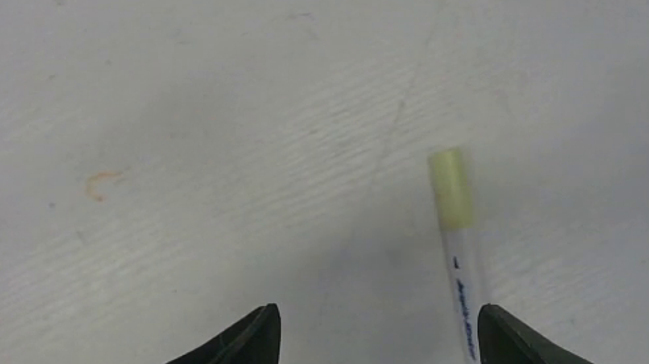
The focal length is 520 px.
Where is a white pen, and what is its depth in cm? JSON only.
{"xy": [453, 194], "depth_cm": 21.0}
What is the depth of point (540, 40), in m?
0.205
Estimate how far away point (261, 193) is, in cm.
21.0
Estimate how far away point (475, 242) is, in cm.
21.2
